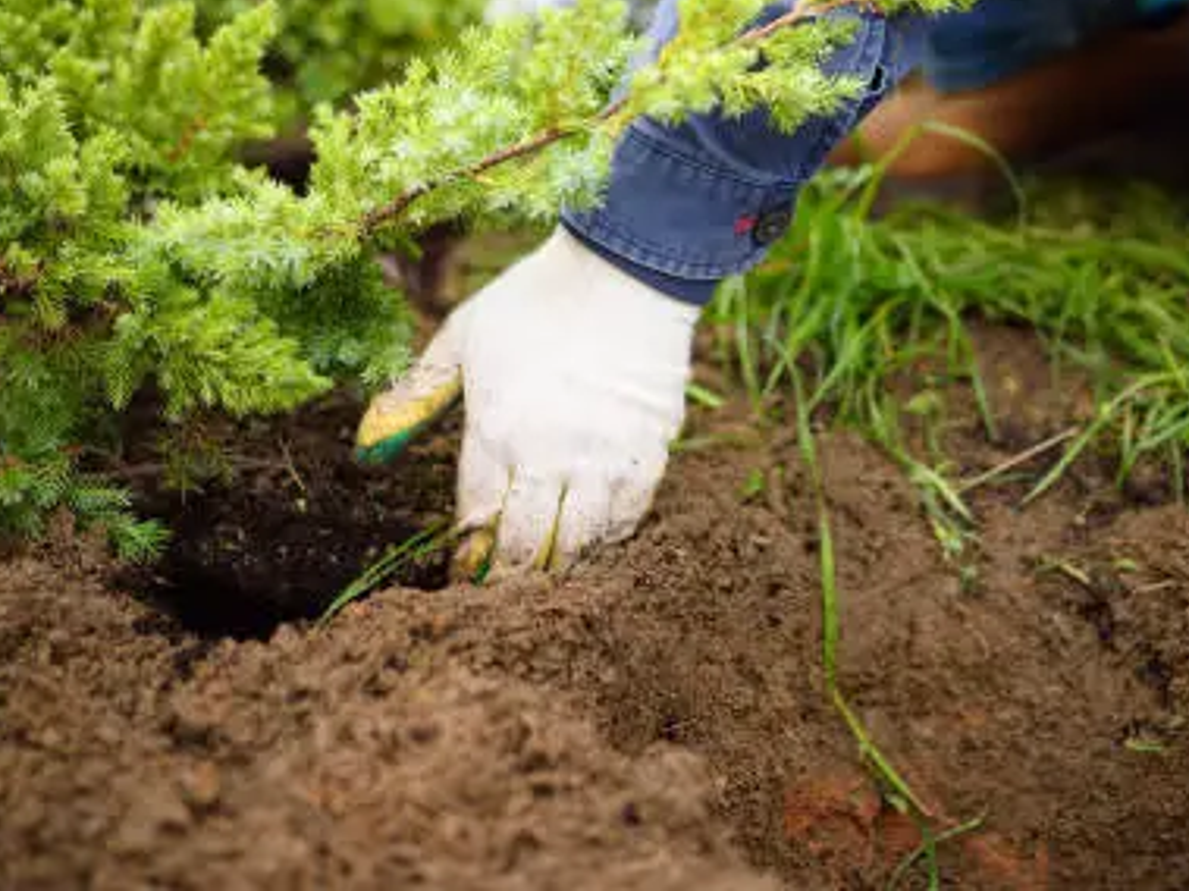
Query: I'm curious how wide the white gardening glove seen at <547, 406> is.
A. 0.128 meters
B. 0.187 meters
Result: A
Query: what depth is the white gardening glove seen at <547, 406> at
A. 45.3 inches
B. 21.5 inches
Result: A
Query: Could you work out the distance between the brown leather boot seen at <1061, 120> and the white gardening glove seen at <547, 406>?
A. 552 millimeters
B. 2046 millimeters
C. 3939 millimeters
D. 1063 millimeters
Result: A
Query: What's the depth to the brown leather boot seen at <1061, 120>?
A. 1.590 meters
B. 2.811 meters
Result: A
